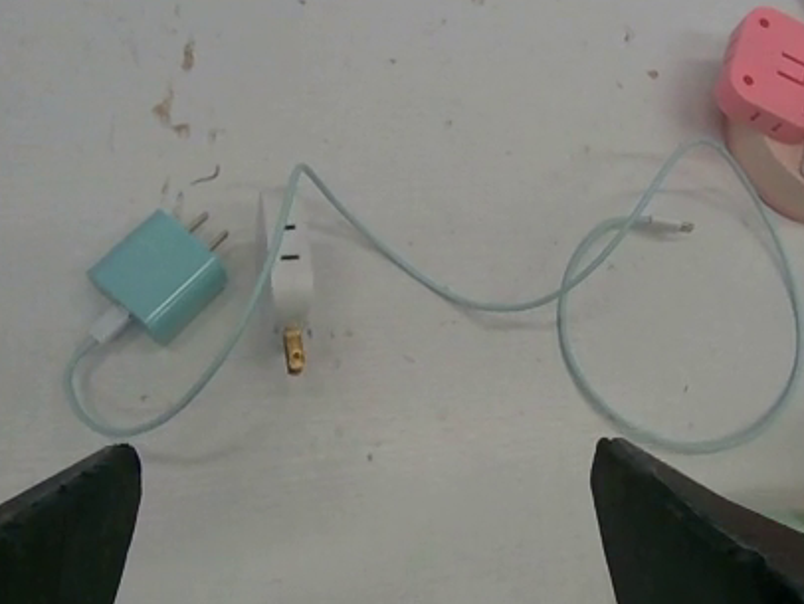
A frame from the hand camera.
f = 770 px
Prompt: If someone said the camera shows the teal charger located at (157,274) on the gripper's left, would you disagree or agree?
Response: agree

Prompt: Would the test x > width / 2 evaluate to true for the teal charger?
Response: no

